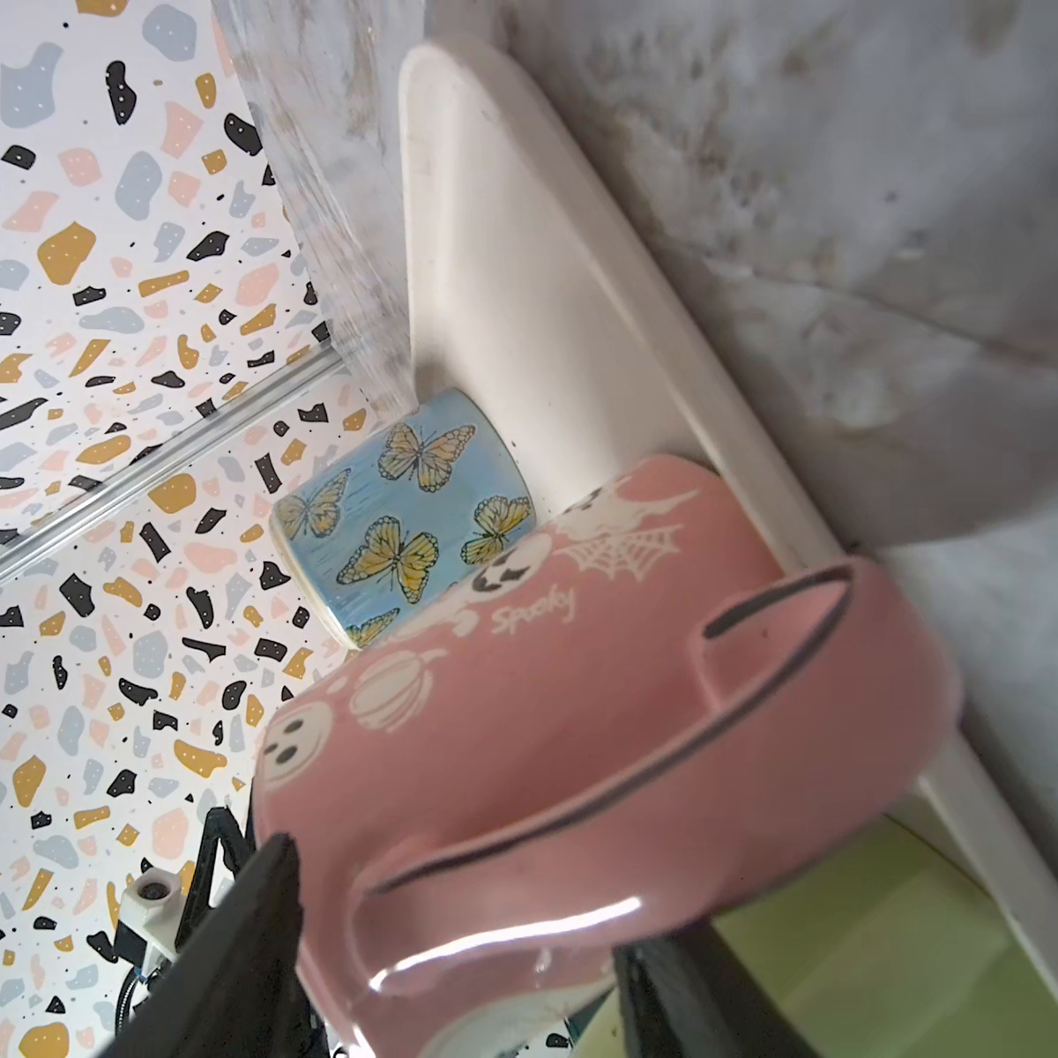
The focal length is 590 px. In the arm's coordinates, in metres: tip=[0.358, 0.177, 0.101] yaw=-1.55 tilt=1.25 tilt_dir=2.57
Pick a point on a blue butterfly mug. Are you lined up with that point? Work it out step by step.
Blue butterfly mug: pixel (416, 509)
Where the gripper would land, going straight down: (890, 571)
Gap right in the picture ~ -0.090 m
Gap up in the picture ~ -0.167 m (measured in the arm's xy plane; from this camera angle, the point appears above the landing spot)
Picture right, in the arm's axes = (cos(yaw), sin(yaw)) = (cos(-1.55), sin(-1.55)) = (0.021, -1.000)
Picture up, in the arm's axes = (-sin(yaw), cos(yaw)) = (1.000, 0.021)
Move = gap right * picture right + gap up * picture up = -0.090 * (0.021, -1.000) + (-0.167) * (1.000, 0.021) = (-0.169, 0.086) m
Goal = tip + move = (0.358, 0.177) + (-0.169, 0.086) = (0.189, 0.263) m
Length of the move = sqrt((-0.169)**2 + 0.086**2) = 0.190 m
Lined up (within 0.02 m)? 0.190 >= 0.02, so no
